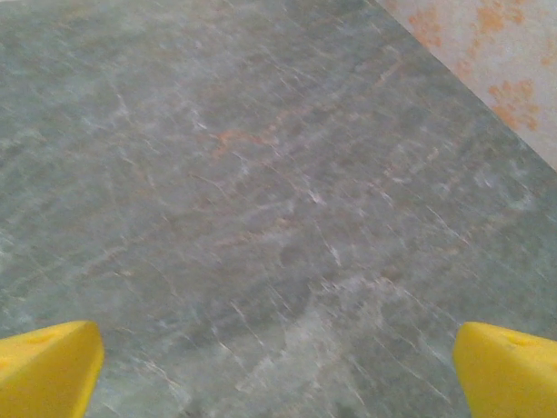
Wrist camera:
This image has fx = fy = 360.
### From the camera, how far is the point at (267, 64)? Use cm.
approx. 30.4 centimeters

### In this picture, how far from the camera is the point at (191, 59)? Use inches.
approx. 12.0 inches

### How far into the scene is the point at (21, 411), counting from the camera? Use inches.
approx. 2.6 inches

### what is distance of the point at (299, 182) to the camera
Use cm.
approx. 23.2 centimeters

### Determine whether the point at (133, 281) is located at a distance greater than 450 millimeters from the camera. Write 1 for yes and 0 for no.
0

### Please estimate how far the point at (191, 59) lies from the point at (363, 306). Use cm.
approx. 24.7 centimeters

